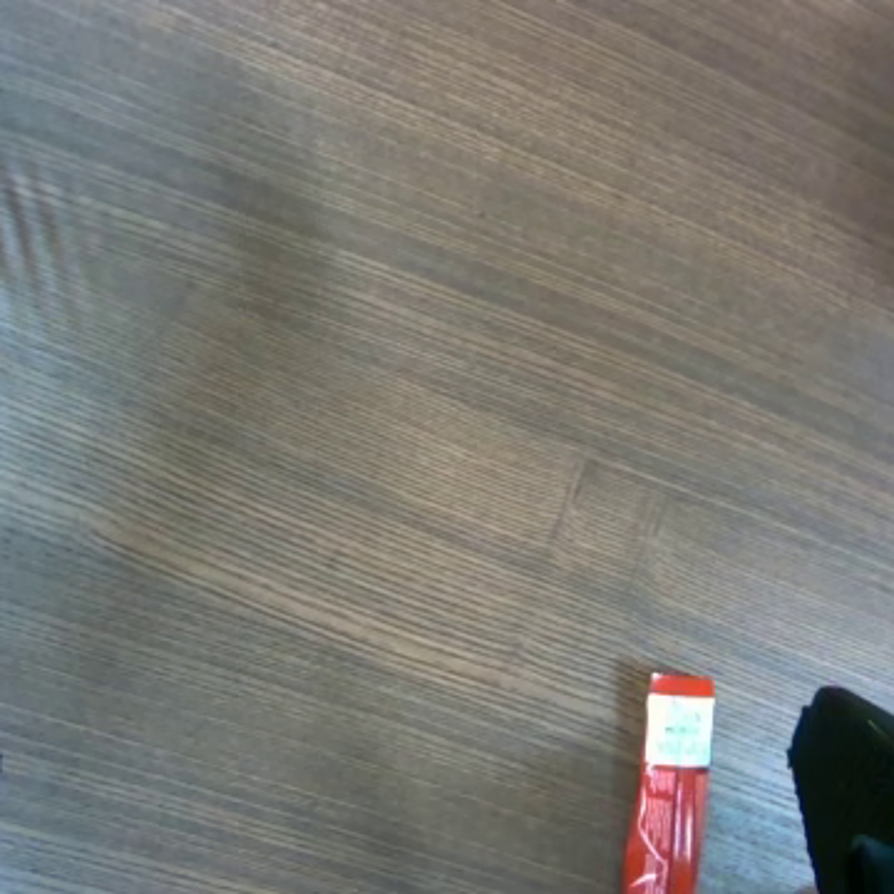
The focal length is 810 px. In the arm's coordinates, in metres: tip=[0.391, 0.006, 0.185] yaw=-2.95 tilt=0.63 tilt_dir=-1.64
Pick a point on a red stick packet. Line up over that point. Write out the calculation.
Red stick packet: pixel (671, 805)
Going straight down, the gripper lands at: (292, 624)
Error right in the picture ≈ 0.145 m
Error up in the picture ≈ -0.068 m
Picture right, in the arm's axes = (cos(yaw), sin(yaw)) = (cos(-2.95), sin(-2.95)) = (-0.982, -0.190)
Picture up, in the arm's axes = (-sin(yaw), cos(yaw)) = (0.190, -0.982)
Move = error right * picture right + error up * picture up = 0.145 * (-0.982, -0.190) + (-0.068) * (0.190, -0.982) = (-0.155, 0.039) m
Goal = tip + move = (0.391, 0.006) + (-0.155, 0.039) = (0.236, 0.045) m
Length of the move = sqrt((-0.155)^2 + 0.039^2) = 0.160 m
Lined up to begin with (within 0.02 m)? 0.160 >= 0.02, so no
